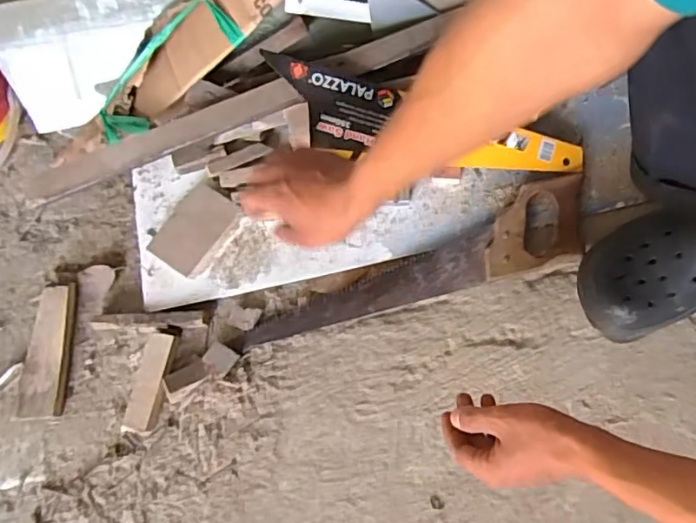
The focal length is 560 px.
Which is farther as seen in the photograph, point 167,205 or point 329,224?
point 167,205

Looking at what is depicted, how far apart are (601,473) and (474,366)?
244mm

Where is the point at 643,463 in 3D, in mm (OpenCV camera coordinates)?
(206, 140, 369)

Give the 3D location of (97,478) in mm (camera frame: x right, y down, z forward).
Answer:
(-257, 229, 661)

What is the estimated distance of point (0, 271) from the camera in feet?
2.40

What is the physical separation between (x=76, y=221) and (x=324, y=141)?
1.074 ft

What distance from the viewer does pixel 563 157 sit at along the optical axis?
62.4cm

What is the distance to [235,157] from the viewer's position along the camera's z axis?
27.15 inches

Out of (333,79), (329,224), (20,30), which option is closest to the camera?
(329,224)

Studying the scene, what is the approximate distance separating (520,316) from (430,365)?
11.6 centimetres

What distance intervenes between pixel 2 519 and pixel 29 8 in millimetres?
536

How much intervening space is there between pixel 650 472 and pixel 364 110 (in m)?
0.43

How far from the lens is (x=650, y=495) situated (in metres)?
0.35

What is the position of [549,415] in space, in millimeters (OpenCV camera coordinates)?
(163, 123, 436)

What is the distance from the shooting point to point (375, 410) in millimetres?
630

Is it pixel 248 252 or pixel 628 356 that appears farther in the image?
pixel 248 252

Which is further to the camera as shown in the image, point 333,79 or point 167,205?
point 167,205

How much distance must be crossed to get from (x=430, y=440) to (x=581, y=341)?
0.20 meters

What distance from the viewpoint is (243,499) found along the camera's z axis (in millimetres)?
634

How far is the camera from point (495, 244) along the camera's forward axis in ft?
2.03

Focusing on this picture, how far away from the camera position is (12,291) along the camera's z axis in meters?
0.72

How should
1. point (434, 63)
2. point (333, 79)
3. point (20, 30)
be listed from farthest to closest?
point (20, 30) > point (333, 79) > point (434, 63)

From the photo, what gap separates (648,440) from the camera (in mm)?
566
